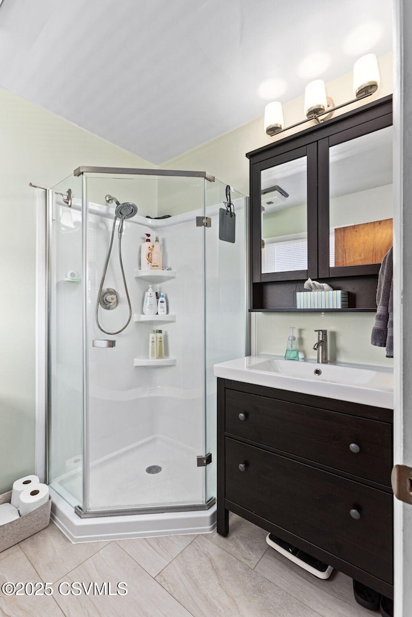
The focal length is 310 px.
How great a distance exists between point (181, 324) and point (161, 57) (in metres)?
1.40

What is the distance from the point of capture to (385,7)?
1.30 metres

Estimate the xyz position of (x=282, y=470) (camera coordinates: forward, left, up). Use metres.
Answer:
(1.37, -0.34, -0.72)

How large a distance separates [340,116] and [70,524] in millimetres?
2505

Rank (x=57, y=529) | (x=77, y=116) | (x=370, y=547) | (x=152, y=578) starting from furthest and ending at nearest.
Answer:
(x=77, y=116) → (x=57, y=529) → (x=152, y=578) → (x=370, y=547)

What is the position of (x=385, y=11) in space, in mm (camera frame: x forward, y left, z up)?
(1321, -767, 1274)

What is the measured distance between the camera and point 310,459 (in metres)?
1.29

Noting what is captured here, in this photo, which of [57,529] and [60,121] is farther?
[60,121]

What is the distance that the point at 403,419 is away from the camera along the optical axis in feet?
1.56

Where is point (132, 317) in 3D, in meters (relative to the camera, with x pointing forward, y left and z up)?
(1.80, 0.43, -0.05)

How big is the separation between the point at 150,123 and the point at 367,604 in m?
2.80

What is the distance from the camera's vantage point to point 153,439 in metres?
1.85

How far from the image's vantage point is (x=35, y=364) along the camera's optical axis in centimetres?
194

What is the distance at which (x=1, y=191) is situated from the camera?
1.79 m

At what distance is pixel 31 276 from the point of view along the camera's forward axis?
1.92m

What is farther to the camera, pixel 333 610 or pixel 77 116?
pixel 77 116

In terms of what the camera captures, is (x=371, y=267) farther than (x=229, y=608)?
Yes

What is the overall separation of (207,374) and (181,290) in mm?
514

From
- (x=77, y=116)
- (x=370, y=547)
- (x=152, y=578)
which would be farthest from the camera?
(x=77, y=116)

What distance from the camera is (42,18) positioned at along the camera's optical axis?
1.37 m

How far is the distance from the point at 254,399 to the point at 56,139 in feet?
6.72

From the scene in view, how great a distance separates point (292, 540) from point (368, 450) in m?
0.56

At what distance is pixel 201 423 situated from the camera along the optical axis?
1775mm
